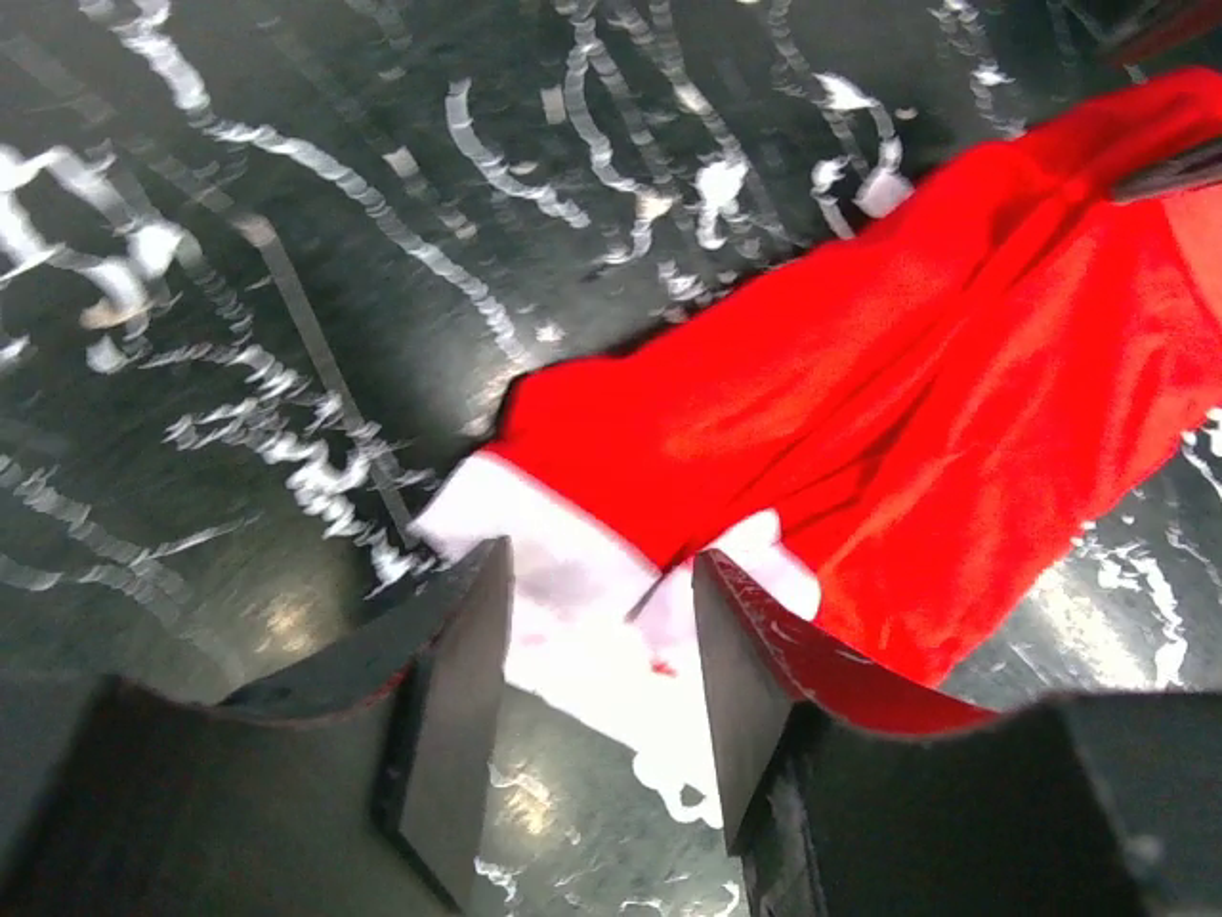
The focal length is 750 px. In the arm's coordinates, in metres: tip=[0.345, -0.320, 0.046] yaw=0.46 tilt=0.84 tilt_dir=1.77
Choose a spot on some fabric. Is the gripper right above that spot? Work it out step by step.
Fabric: pixel (944, 390)
Going straight down, the gripper lands at: (595, 555)
Gap right in the image ~ 0.079 m
Gap up in the image ~ 0.037 m
Image right, in the arm's axes = (cos(yaw), sin(yaw)) = (cos(0.46), sin(0.46)) = (0.896, 0.444)
Image up, in the arm's axes = (-sin(yaw), cos(yaw)) = (-0.444, 0.896)
Move = gap right * image right + gap up * image up = 0.079 * (0.896, 0.444) + 0.037 * (-0.444, 0.896) = (0.054, 0.068) m
Goal = tip + move = (0.345, -0.320) + (0.054, 0.068) = (0.399, -0.252) m
Length of the move = sqrt(0.054**2 + 0.068**2) = 0.087 m
Lined up (within 0.02 m)? 0.087 >= 0.02, so no
